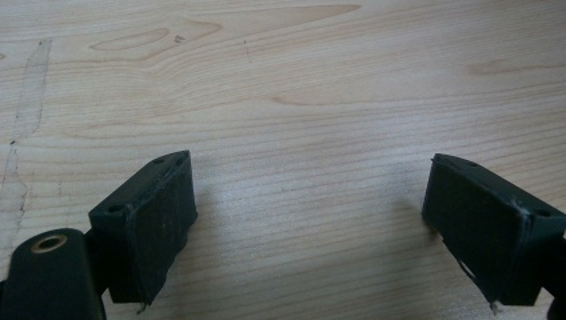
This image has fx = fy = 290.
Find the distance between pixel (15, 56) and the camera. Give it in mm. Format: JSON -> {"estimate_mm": 148}
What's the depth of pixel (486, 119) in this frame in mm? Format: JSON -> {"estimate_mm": 141}
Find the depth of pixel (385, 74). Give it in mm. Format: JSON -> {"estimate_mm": 147}
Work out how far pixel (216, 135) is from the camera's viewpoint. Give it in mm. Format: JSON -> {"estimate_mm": 137}
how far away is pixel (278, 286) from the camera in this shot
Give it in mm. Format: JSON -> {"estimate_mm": 112}
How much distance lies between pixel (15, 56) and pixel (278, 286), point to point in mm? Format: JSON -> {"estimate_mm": 174}
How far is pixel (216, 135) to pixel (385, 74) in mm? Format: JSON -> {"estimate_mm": 90}
